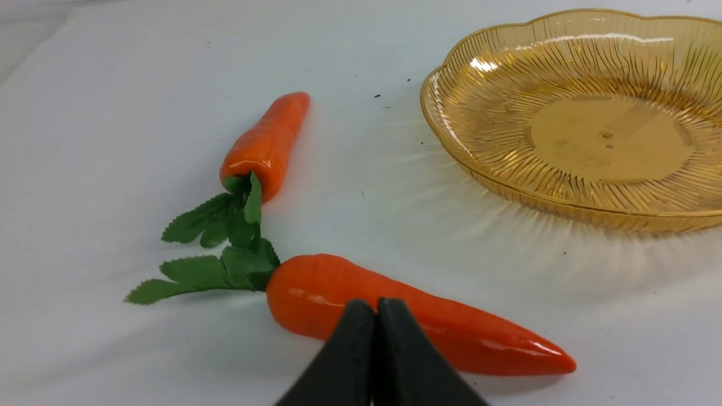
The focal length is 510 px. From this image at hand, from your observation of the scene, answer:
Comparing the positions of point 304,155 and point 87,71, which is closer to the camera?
point 304,155

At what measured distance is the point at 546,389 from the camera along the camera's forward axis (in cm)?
23.1

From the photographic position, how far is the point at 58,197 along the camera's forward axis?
0.363 metres

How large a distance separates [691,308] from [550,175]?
0.113 meters

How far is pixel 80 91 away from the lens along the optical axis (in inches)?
18.73

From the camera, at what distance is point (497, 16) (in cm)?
53.3

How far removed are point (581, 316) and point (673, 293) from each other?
5.1 cm

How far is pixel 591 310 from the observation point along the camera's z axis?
0.855 feet

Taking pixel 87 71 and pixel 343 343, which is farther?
pixel 87 71

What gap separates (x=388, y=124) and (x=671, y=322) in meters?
0.232

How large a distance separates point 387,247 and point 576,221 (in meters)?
0.114

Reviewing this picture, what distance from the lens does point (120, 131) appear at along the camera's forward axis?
0.420 metres

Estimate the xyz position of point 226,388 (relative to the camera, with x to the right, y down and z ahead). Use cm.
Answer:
(-6.6, 8.6, 24.5)

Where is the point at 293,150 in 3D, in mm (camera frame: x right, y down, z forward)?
(-53, -44, 383)

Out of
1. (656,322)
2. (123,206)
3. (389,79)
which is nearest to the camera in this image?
(656,322)

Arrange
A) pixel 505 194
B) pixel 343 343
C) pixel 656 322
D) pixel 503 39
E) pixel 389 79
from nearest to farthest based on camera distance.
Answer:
pixel 343 343 < pixel 656 322 < pixel 505 194 < pixel 503 39 < pixel 389 79

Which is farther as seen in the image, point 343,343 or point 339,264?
point 339,264

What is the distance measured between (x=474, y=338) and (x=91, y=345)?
0.647 feet

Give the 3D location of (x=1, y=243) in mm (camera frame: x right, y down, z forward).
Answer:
(-236, 22, 332)

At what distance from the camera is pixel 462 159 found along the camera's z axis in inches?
11.82

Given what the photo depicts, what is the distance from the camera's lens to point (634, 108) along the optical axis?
377 millimetres

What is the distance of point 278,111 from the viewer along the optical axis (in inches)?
15.22

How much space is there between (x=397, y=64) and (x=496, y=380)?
1.047 ft
